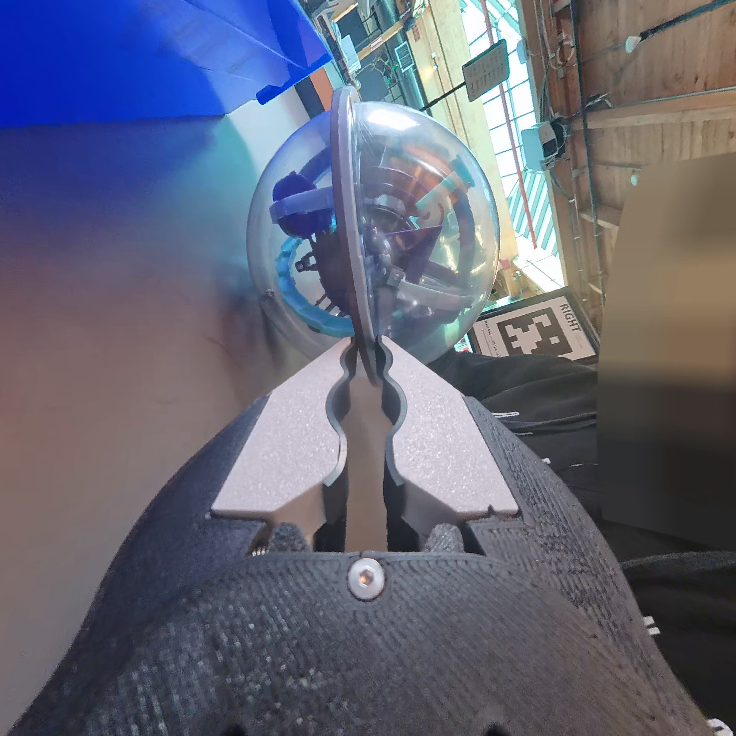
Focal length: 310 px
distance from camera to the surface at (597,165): 4414 mm
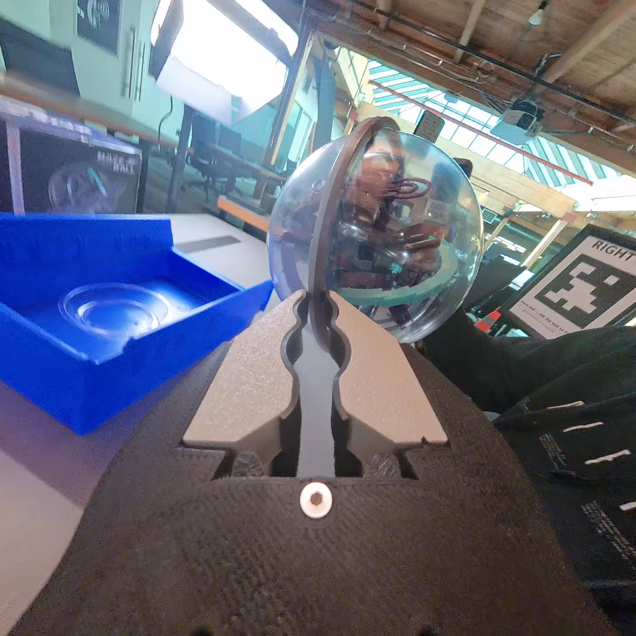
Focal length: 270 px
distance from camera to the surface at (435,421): 69 mm
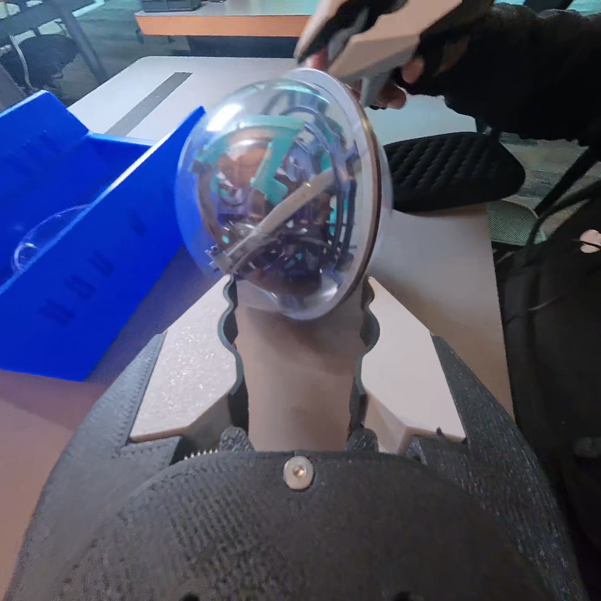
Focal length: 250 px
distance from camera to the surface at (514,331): 213 mm
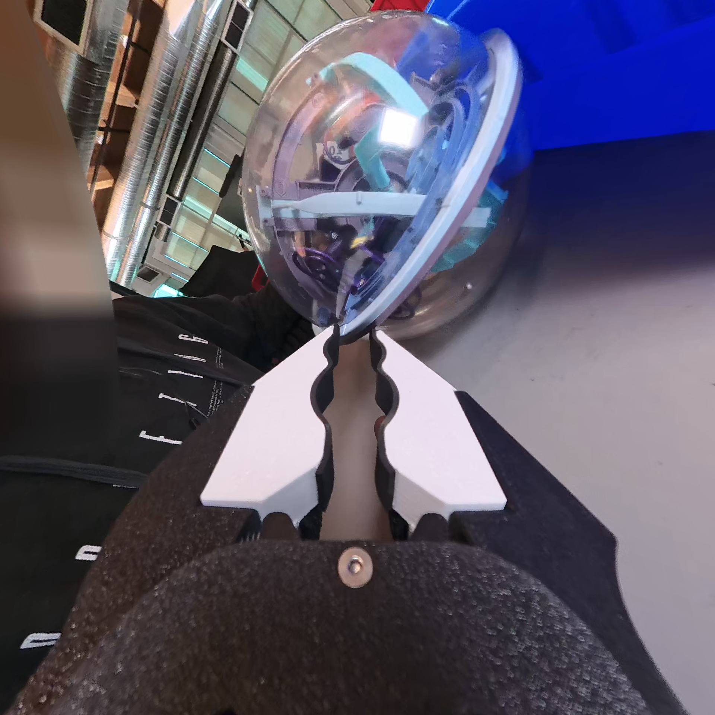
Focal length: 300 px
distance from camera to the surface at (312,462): 71 mm
